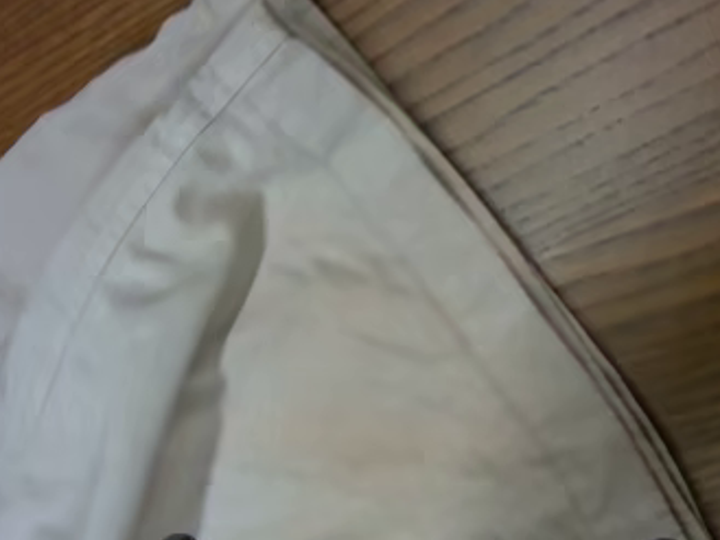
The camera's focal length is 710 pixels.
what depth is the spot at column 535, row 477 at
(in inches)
9.6 in
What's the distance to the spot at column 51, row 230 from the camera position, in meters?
0.313 m
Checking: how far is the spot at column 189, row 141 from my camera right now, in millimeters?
278 mm
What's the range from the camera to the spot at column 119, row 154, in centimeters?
29.7 cm
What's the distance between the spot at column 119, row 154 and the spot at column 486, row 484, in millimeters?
194 mm
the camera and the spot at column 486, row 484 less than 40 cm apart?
Yep
